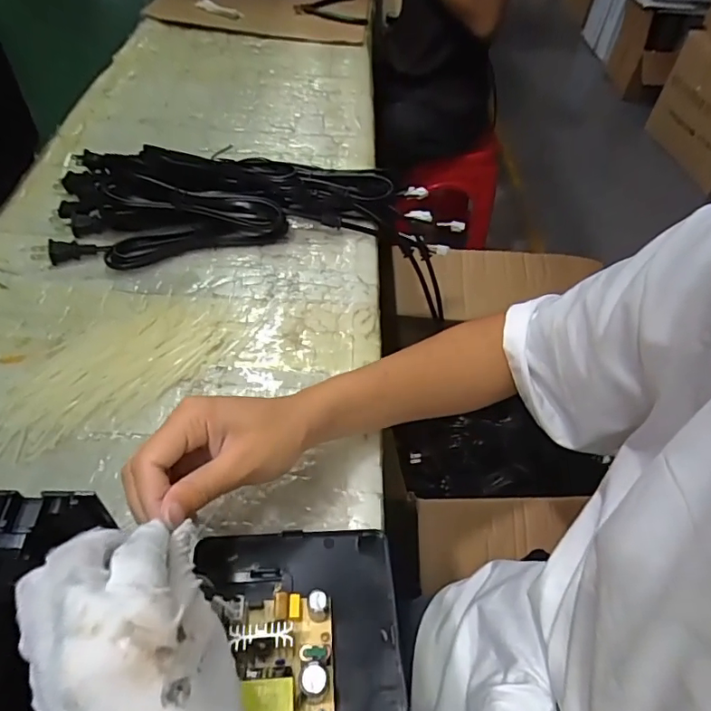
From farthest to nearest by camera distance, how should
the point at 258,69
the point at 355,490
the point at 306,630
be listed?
the point at 258,69 > the point at 355,490 > the point at 306,630

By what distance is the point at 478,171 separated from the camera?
1.394m

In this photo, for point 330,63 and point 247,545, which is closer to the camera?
point 247,545

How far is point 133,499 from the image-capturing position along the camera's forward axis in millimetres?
279

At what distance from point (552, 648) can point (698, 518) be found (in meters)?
0.174

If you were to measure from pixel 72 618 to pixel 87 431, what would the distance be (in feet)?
0.792

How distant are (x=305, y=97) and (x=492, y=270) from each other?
1.400 ft

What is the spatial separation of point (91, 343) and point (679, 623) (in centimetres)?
45.6

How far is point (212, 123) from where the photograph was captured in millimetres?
731

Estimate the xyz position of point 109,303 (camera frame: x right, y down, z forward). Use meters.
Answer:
(-0.233, -0.049, 0.492)

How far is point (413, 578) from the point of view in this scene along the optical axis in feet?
2.145

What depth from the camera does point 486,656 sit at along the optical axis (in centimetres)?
43.6

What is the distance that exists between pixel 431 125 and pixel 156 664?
3.996 feet

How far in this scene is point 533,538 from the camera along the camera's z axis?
668mm

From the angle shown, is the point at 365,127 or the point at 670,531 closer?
the point at 670,531

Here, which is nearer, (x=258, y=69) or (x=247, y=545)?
(x=247, y=545)

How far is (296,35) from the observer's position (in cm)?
96.0

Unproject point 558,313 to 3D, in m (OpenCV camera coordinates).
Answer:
(0.151, -0.031, 0.387)

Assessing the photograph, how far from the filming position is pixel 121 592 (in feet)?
0.668

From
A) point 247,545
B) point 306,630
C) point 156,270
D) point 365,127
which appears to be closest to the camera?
point 306,630

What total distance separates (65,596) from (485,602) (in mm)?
376

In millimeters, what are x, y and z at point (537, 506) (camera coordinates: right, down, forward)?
(240, 198, 682)

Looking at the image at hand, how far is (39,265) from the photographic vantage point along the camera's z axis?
1.695 feet
